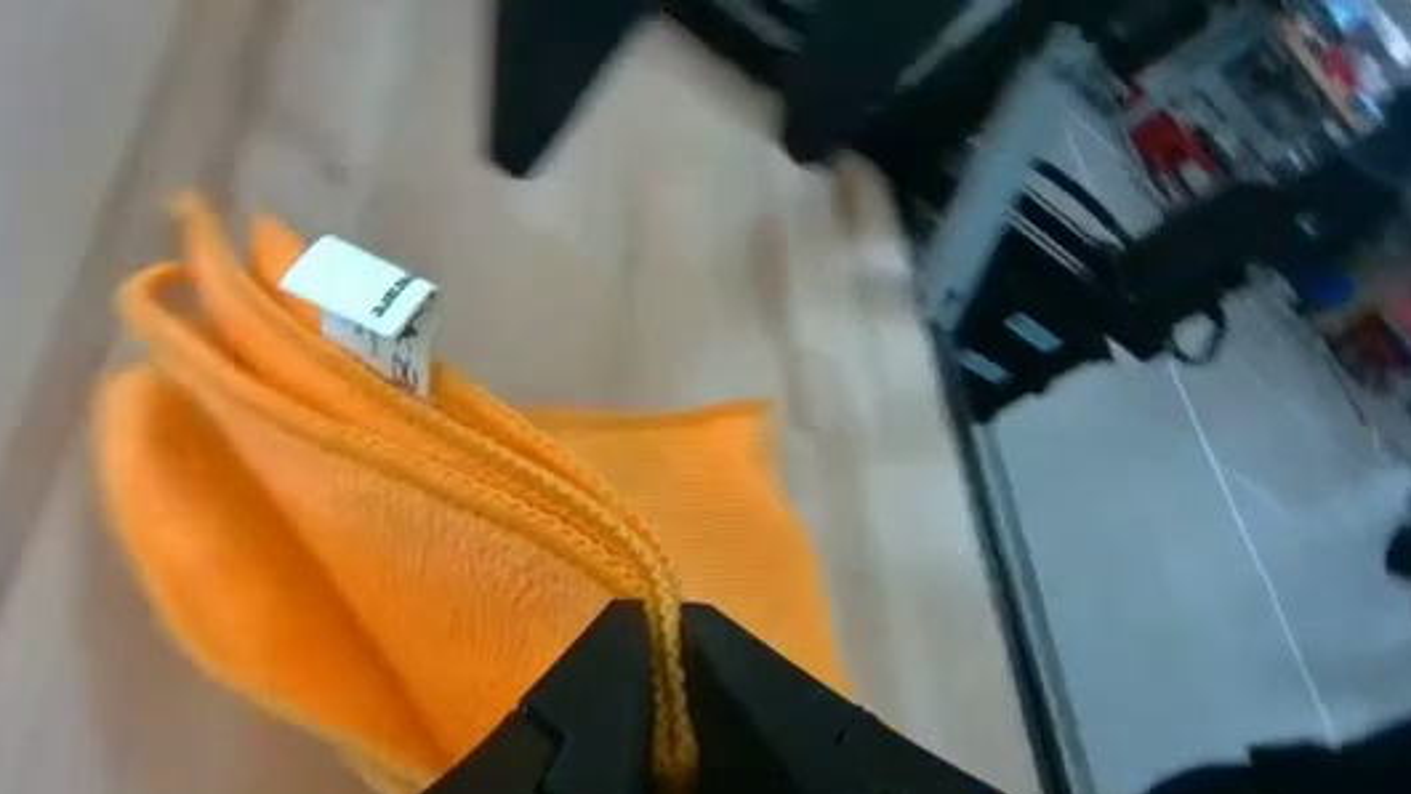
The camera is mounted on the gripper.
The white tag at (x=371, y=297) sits 11.9 cm from the camera.
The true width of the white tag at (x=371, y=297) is 1.3 cm.
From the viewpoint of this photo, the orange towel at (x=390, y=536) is 11.9 cm away.
